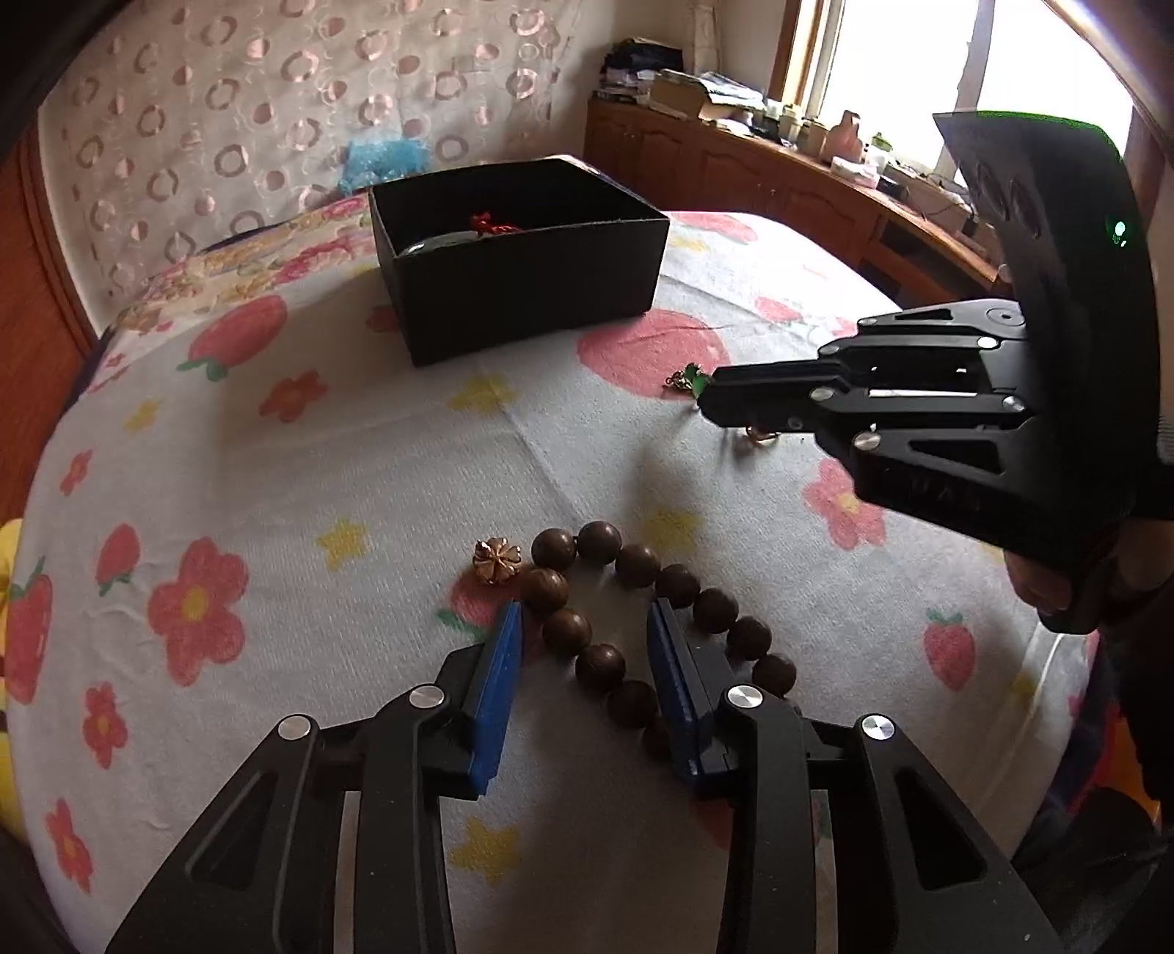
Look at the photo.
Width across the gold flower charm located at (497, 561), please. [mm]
15
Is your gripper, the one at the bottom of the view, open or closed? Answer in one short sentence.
My gripper is open.
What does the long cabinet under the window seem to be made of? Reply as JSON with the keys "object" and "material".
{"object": "long cabinet under the window", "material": "wood"}
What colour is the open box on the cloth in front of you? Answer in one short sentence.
The open box is black.
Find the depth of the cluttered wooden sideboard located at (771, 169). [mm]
1064
